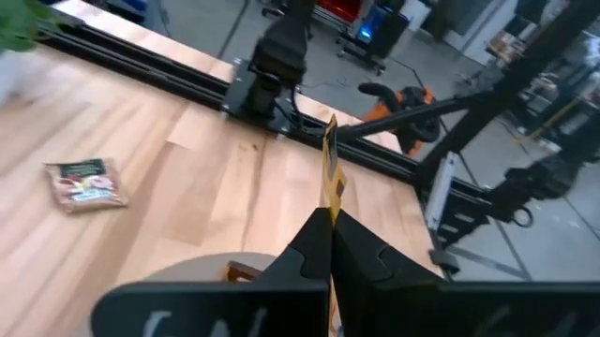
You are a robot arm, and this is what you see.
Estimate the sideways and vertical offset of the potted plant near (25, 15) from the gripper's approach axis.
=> left 298 mm, up 101 mm
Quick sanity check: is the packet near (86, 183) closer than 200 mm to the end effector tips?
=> nope
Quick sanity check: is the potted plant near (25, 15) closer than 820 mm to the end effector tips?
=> yep
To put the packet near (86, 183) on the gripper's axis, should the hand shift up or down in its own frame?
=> down
